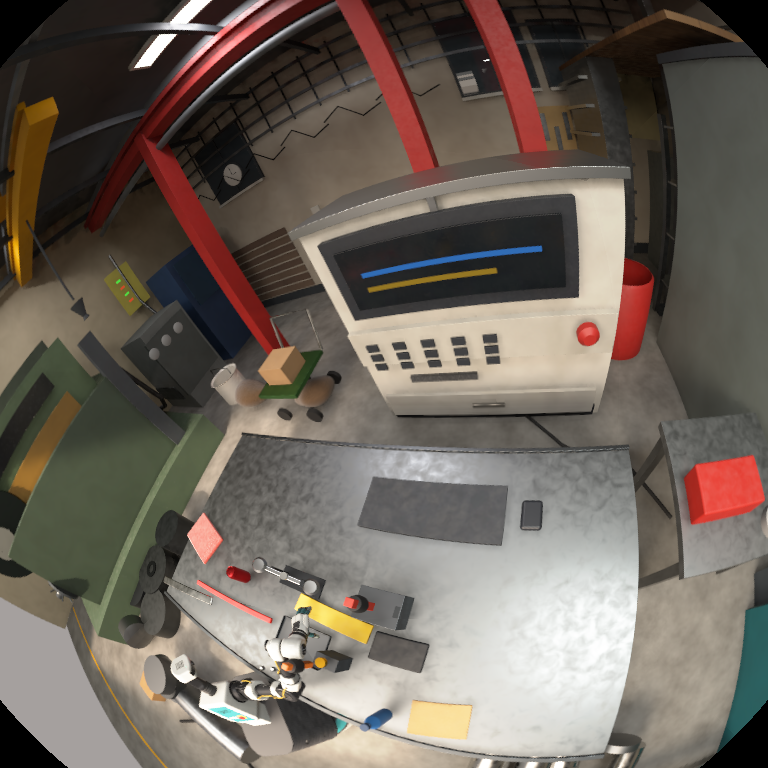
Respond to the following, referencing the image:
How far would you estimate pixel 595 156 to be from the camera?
103.6 cm

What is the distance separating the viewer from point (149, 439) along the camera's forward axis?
2.745 m

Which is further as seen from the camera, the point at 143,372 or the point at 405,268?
the point at 143,372

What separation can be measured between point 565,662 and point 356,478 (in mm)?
1273

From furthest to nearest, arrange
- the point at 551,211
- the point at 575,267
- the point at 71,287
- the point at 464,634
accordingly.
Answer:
the point at 71,287 > the point at 575,267 > the point at 551,211 > the point at 464,634

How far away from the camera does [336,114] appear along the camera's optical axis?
10.065 feet

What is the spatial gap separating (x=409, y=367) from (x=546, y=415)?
1217 millimetres

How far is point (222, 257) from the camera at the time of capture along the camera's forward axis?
3142mm

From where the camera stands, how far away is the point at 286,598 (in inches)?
43.21

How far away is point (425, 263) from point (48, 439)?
3909 mm

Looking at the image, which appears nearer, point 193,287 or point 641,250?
point 641,250

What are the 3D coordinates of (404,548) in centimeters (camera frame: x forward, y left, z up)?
(113.0, -8.6, -69.2)

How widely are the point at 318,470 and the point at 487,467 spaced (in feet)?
2.941

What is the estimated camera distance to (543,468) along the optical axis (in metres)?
1.144

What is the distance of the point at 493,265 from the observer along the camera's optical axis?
138.4cm

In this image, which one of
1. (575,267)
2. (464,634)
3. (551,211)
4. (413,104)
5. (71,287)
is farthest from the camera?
(71,287)

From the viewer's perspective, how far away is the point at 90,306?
130.58 inches

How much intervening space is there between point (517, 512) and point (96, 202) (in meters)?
6.114

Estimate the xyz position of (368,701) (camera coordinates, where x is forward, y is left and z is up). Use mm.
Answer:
(677, 59, -1207)

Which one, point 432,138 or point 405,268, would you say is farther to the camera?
point 432,138

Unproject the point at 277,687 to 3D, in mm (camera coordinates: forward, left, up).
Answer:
(656, 399, -1138)

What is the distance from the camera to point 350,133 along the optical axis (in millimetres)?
3285

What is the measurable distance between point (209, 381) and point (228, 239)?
3104 mm
